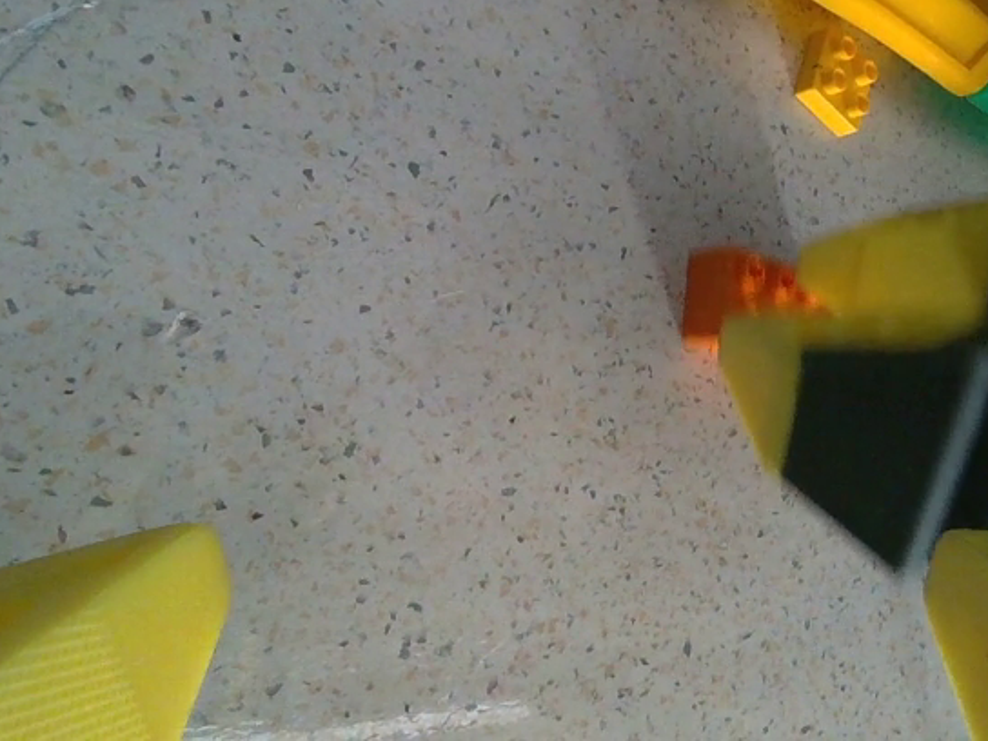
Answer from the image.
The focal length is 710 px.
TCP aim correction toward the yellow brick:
101 mm right, 27 mm up
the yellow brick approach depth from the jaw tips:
219 mm
